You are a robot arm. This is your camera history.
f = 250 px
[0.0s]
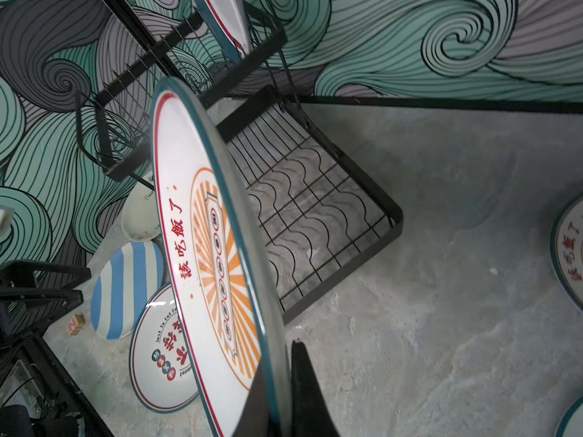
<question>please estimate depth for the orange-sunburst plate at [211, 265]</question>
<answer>Around 17.0 cm</answer>
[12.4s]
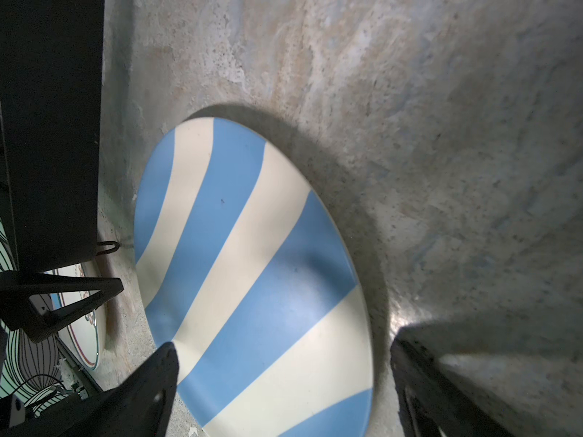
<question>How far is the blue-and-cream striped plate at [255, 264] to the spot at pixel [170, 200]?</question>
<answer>Around 8.1 cm</answer>
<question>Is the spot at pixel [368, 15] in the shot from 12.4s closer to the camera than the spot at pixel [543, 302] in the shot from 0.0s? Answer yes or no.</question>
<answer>Yes</answer>
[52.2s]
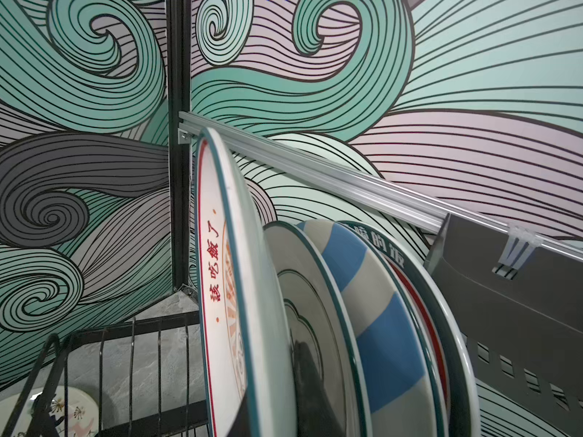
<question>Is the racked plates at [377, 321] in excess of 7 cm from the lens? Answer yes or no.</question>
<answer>Yes</answer>
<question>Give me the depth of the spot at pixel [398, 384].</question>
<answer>Around 13.2 cm</answer>
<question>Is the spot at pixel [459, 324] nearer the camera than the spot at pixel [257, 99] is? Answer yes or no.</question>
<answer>Yes</answer>
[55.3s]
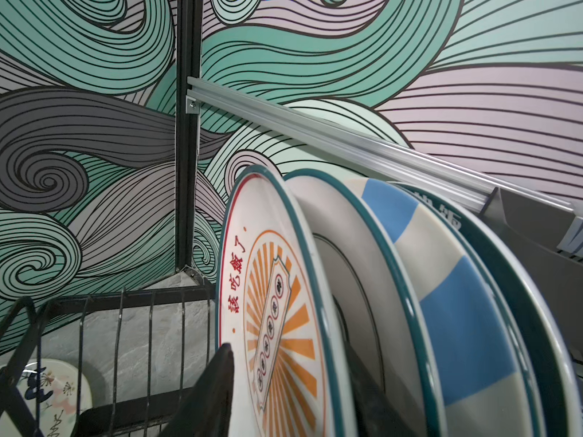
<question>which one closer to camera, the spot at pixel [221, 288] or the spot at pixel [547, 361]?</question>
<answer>The spot at pixel [547, 361]</answer>
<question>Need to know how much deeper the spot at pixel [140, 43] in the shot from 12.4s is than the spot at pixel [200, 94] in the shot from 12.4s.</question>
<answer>Around 2.8 cm</answer>
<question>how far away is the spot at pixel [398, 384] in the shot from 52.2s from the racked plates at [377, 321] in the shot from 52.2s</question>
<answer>Around 2.9 cm</answer>
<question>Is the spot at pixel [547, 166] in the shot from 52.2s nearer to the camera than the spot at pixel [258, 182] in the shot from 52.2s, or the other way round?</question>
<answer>The spot at pixel [547, 166] in the shot from 52.2s</answer>
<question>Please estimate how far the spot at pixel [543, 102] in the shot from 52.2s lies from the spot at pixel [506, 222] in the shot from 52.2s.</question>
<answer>Around 10.7 cm</answer>
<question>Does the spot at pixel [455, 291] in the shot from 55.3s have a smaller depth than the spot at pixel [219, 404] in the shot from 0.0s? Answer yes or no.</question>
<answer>Yes</answer>
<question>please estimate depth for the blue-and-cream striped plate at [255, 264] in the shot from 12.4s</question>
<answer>Around 12.8 cm</answer>
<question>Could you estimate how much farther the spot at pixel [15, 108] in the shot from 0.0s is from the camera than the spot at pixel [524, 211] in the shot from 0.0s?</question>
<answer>Around 14.1 cm</answer>
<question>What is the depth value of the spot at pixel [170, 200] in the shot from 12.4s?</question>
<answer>Around 16.4 cm</answer>
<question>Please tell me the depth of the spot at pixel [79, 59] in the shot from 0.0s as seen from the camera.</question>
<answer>Around 55.1 cm</answer>
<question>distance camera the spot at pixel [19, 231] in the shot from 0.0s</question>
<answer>Around 53.3 cm</answer>
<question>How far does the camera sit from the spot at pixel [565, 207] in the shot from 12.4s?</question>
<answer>Around 6.6 cm</answer>
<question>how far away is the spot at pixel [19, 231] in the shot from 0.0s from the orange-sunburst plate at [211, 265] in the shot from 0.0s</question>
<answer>Around 66.7 cm</answer>
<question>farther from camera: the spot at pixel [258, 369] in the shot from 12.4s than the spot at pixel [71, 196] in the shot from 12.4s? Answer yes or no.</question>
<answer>No</answer>
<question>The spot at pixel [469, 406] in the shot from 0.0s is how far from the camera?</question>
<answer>Around 28.7 cm</answer>
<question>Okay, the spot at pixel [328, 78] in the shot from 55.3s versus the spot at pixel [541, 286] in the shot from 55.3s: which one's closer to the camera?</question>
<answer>The spot at pixel [541, 286] in the shot from 55.3s</answer>
